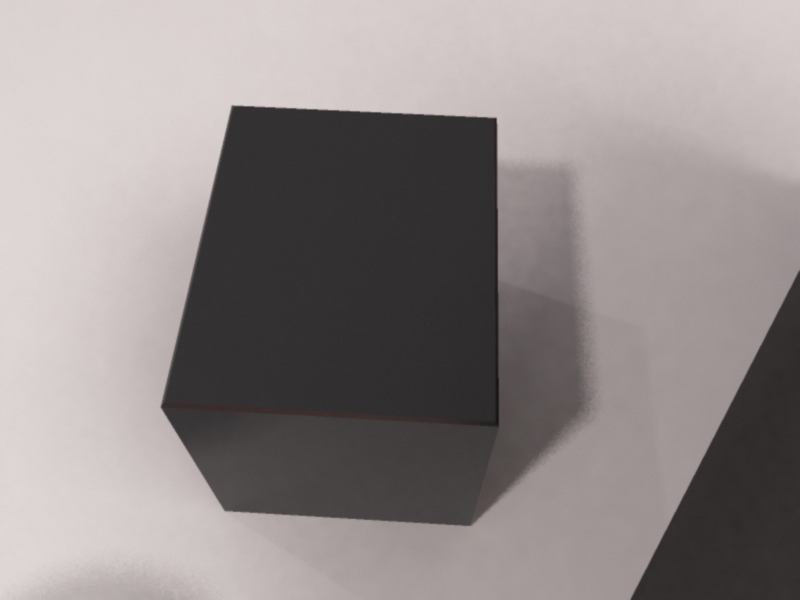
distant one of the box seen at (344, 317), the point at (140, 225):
The point at (140, 225)
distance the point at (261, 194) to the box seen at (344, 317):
0.042 m
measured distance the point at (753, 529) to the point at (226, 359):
0.109 m
